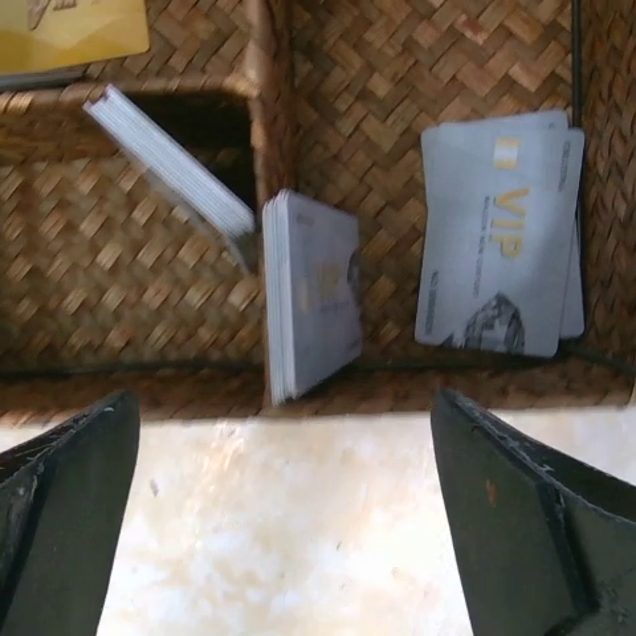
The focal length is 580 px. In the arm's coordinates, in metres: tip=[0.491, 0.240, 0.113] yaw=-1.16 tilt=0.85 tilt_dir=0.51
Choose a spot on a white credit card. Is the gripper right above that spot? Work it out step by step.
White credit card: at (500, 178)
Spot straight below the gripper: (285, 400)
Error right in the picture: about 0.072 m
Error up in the picture: about 0.073 m
Picture right, in the arm's axes = (cos(yaw), sin(yaw)) = (cos(-1.16), sin(-1.16)) = (0.399, -0.917)
Picture up, in the arm's axes = (-sin(yaw), cos(yaw)) = (0.917, 0.399)
Move = error right * picture right + error up * picture up = 0.072 * (0.399, -0.917) + 0.073 * (0.917, 0.399) = (0.096, -0.037) m
New position = tip + move = (0.491, 0.240) + (0.096, -0.037) = (0.587, 0.203) m
Length of the move = sqrt(0.096^2 + (-0.037)^2) = 0.103 m
Lined up (within 0.02 m)? 0.103 >= 0.02, so no
